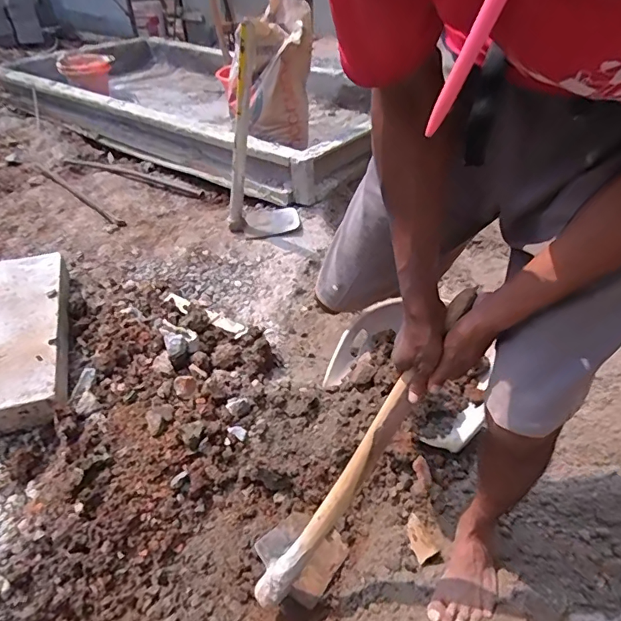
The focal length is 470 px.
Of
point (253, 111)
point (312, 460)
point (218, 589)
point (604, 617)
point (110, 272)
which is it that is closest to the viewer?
point (604, 617)

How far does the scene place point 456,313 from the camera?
1.940 feet

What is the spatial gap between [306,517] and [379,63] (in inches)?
36.70

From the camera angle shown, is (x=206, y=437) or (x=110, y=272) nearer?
(x=206, y=437)

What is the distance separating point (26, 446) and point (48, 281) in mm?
501

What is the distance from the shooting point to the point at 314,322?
1455 mm

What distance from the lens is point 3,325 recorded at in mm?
1288

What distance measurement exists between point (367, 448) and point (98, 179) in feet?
6.49

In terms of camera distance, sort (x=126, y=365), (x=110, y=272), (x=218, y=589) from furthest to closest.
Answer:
(x=110, y=272) → (x=126, y=365) → (x=218, y=589)

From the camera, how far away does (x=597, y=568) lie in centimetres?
82.5

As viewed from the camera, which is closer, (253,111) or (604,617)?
(604,617)

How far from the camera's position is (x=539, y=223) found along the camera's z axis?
22.85 inches

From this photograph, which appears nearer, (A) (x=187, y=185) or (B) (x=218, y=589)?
(B) (x=218, y=589)

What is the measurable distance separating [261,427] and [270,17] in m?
1.64

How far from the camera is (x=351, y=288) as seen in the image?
737mm

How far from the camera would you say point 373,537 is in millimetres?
981

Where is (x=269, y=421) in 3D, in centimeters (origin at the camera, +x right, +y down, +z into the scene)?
(-10.1, 27.3, 114.7)

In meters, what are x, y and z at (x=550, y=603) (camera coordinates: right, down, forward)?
(0.402, 0.491, 0.781)

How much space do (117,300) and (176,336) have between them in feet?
1.14

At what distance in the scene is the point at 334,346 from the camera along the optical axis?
53.62 inches

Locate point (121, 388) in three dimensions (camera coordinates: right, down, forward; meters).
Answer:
(-0.495, 0.204, 1.219)

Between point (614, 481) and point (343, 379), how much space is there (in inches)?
24.61

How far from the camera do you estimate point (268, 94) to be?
180.3 centimetres
